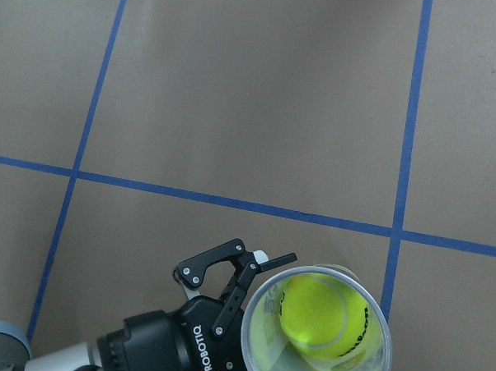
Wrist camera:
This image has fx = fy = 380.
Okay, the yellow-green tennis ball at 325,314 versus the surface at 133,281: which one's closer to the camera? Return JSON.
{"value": "yellow-green tennis ball at 325,314"}

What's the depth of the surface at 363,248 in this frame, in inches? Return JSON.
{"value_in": 16}

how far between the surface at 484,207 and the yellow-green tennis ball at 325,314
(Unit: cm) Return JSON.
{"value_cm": 21}

